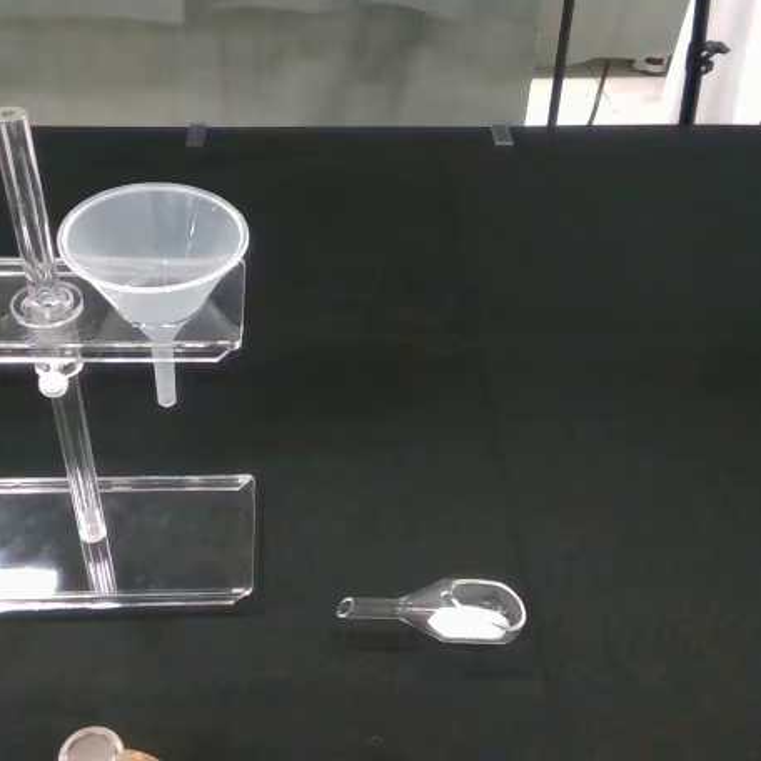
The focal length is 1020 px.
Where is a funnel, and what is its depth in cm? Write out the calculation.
Pixel: (154, 244)
Edge pixels: (58, 239), (202, 306)
Span in pixels = sqrt((202 - 58)^2 + (306 - 239)^2) = 159 px
Physical span ≈ 7.4 cm
Depth = focal length * physical span / span in pixels = 1020 * 7.4 / 159 = 47.5 cm
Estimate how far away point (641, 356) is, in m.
0.778
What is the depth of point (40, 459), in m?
0.685
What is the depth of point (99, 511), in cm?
61.5
